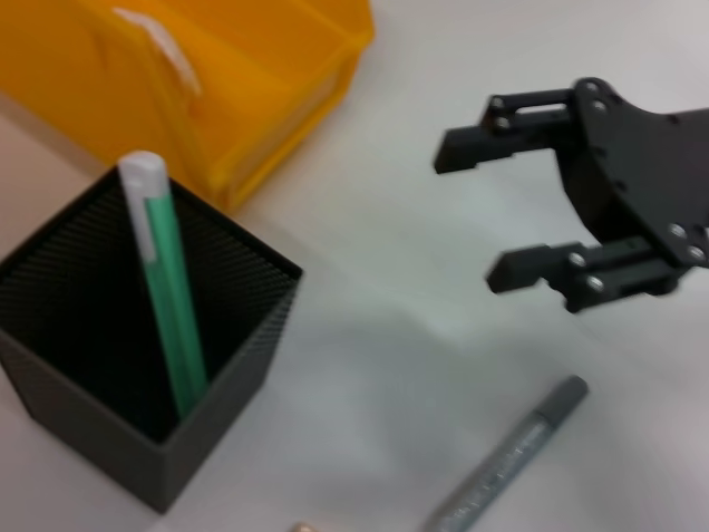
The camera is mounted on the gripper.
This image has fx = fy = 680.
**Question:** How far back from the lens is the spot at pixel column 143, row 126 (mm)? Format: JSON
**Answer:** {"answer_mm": 293}

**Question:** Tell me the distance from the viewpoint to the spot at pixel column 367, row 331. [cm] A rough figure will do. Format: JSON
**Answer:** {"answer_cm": 34}

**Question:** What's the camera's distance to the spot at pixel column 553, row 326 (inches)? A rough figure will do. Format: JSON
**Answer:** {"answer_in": 15}

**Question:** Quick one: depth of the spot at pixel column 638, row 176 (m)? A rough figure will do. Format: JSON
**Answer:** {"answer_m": 0.23}

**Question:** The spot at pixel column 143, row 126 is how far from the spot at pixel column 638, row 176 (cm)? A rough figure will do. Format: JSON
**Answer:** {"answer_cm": 20}

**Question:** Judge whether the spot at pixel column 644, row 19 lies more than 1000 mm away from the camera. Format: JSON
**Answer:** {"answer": false}

